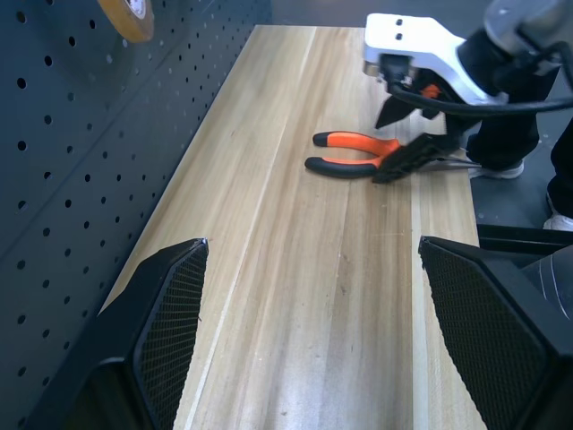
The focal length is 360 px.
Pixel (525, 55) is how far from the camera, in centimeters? I'd estimate 22.0 centimeters.
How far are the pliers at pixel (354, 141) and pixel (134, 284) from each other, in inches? 12.5 inches
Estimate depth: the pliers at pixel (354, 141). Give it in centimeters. Around 36.0 centimeters.
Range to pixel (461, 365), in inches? That's 3.2 inches.
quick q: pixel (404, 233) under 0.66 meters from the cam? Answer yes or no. Yes.
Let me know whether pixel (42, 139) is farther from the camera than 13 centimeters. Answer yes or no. Yes.
